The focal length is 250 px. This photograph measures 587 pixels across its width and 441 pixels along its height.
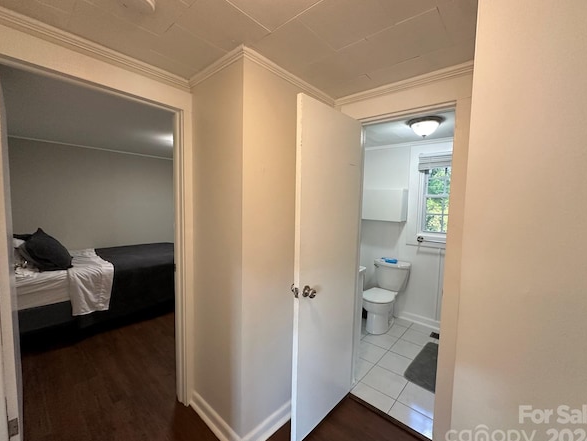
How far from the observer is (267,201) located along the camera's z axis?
145 cm

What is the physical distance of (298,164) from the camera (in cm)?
127

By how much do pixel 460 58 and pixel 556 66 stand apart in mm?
977

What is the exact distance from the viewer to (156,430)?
1563 millimetres

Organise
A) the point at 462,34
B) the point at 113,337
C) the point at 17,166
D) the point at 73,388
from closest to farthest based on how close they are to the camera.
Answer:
the point at 462,34 → the point at 73,388 → the point at 113,337 → the point at 17,166

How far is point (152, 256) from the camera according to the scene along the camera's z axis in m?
3.51

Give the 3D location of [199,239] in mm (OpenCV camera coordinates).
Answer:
(-620, 127, 1663)

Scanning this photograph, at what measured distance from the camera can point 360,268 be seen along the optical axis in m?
2.15

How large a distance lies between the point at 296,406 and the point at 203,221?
1215 mm

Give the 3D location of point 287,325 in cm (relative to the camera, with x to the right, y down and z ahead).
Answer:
(-4, 70, 164)

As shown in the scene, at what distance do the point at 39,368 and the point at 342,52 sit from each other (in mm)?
3305

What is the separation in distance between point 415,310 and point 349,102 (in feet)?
8.21

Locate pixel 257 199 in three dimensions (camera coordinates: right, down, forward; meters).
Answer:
(-0.20, -0.12, 1.39)

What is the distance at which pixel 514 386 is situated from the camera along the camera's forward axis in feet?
1.77

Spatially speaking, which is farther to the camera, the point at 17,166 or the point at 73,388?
the point at 17,166

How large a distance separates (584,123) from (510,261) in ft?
1.00

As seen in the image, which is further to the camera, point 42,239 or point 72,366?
point 42,239

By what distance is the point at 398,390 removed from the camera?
73.9 inches

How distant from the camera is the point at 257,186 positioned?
1.39 meters

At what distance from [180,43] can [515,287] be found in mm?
1638

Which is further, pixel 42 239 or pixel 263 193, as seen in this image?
pixel 42 239

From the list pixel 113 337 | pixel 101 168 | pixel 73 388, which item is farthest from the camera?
pixel 101 168

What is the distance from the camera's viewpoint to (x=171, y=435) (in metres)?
1.53
